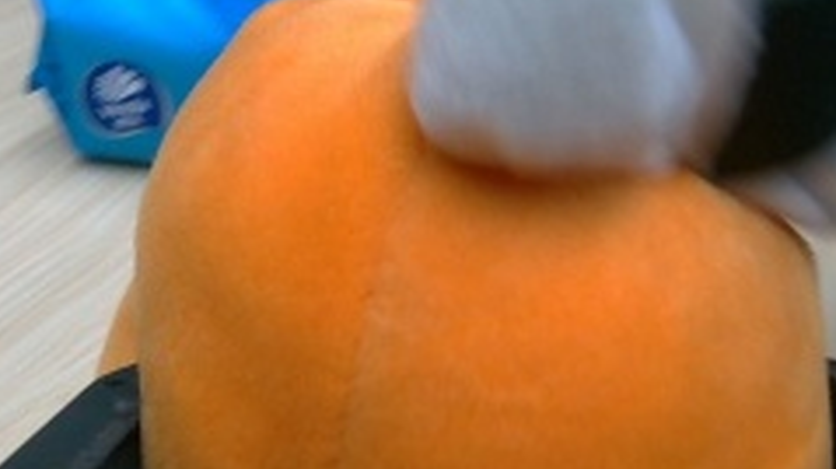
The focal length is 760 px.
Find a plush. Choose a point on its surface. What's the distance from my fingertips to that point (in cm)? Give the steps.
Where the fingertips would meet: pixel (487, 397), depth ≈ 11.4 cm
Plush: pixel (480, 362), depth ≈ 6.1 cm
Forward = object depth − fingertip depth = 6.1 − 11.4 = -5.3 cm
Right of the fingertips ≈ -0.5 cm
Down from the fingertips ≈ -0.6 cm
Straight-line distance = √(forward² + right² + down²) = √((-5.3)² + (-0.5)² + (-0.6)²) = 5.4 cm
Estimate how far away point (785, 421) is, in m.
0.069
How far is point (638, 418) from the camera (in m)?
0.061
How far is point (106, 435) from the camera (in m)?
0.073
